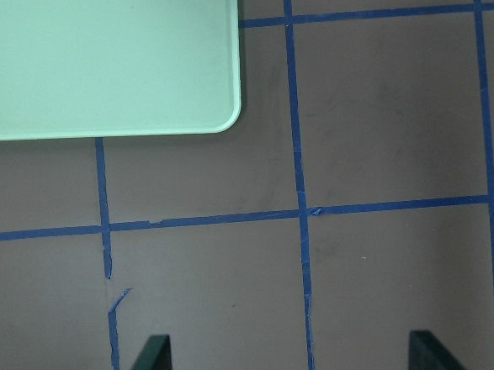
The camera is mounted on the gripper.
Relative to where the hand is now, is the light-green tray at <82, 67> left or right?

Left

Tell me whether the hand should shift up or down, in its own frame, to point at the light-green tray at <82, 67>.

Up

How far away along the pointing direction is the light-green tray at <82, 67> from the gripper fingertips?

334 mm

